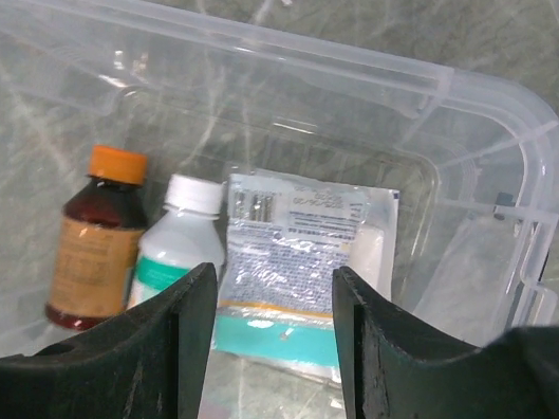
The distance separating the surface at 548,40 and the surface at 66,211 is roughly 271 mm.
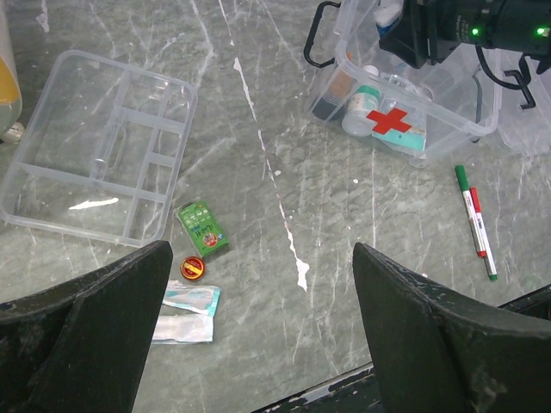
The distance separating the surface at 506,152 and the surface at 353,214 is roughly 330 mm.
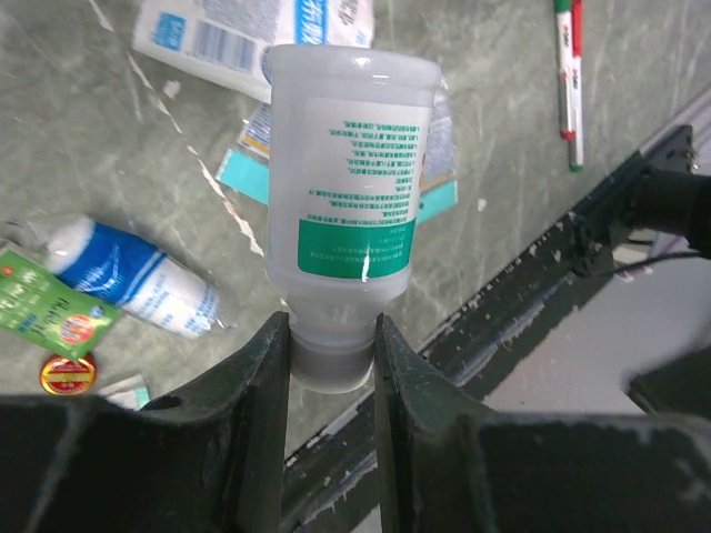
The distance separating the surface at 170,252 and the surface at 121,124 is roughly 70 mm.
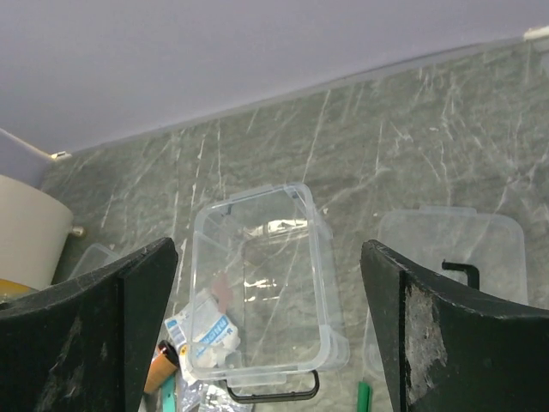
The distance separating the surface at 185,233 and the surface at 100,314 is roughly 543 mm.
